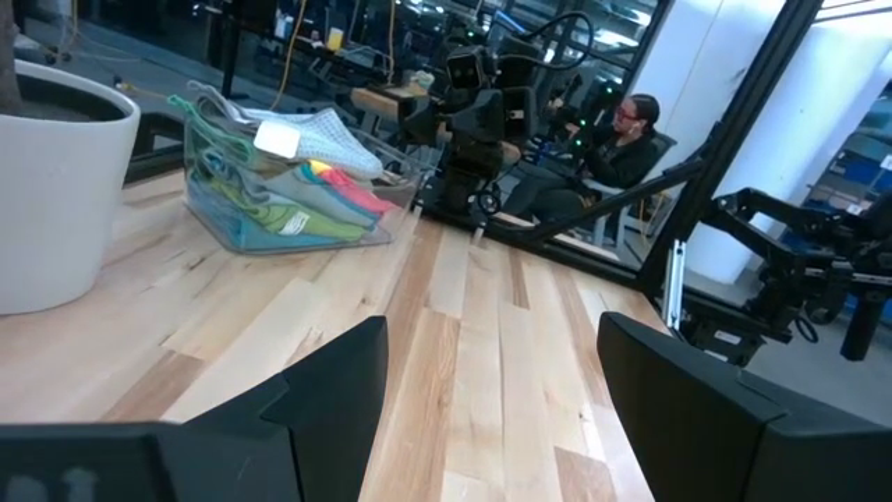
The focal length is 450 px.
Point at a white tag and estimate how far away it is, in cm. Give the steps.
Position in the image: (276, 140)
Endpoints: (256, 131), (297, 144)
Size in pixels = sqrt((297 - 256)**2 + (144 - 131)**2) = 43 px
Actual size ~ 3.7 cm
Distance = focal length * actual size / size in pixels = 450 * 3.7 / 43 = 38.7 cm
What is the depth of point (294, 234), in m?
0.482
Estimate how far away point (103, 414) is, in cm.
25.4
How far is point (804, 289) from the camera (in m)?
0.764
